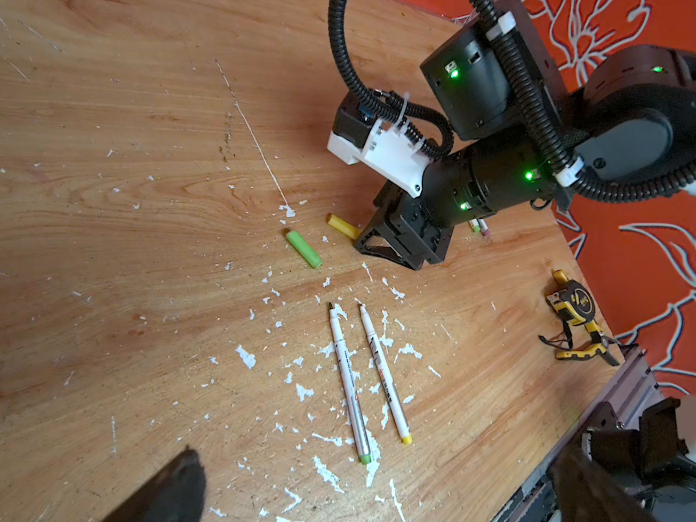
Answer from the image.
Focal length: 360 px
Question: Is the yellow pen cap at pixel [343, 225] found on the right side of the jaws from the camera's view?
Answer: no

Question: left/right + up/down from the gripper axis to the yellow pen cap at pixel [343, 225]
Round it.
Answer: The sideways and vertical offset from the gripper's axis to the yellow pen cap at pixel [343, 225] is 3 centimeters to the left and 5 centimeters down.

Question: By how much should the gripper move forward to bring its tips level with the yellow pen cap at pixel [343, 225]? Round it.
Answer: To be level with the yellow pen cap at pixel [343, 225], the gripper must still advance 30 centimeters.

